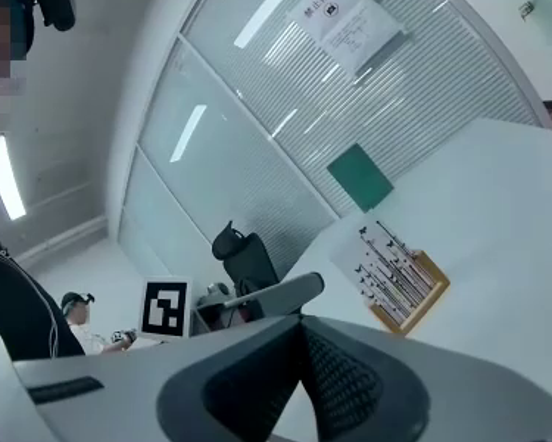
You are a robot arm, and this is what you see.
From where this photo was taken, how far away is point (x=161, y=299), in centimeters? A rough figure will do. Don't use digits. Twenty-one centimetres
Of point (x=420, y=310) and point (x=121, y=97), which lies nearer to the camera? Point (x=420, y=310)
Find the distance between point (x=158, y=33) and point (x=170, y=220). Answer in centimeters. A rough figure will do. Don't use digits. One hundred seventy centimetres
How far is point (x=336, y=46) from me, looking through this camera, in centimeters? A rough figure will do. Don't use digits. Eighty-five centimetres
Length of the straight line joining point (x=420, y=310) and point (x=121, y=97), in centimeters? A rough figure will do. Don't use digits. Two hundred eighty-one centimetres
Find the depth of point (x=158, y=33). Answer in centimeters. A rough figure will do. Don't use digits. One hundred thirty-five centimetres
